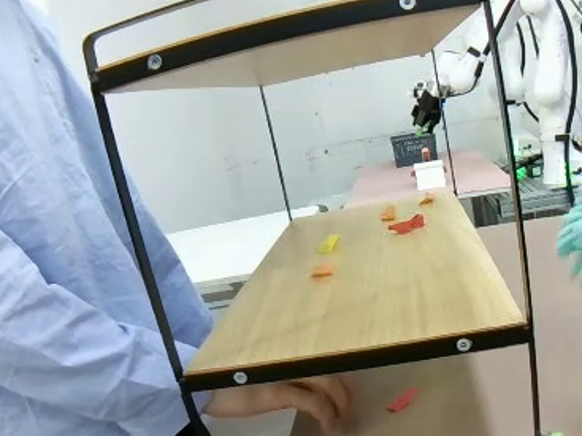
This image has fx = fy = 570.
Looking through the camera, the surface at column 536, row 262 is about 81.4 cm away.
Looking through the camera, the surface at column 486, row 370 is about 54.8 cm away.
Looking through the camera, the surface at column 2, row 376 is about 35.5 cm away.
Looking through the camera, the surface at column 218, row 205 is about 324.2 cm away.
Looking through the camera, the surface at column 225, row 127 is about 358.5 cm away.
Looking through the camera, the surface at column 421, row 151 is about 227.0 cm away.
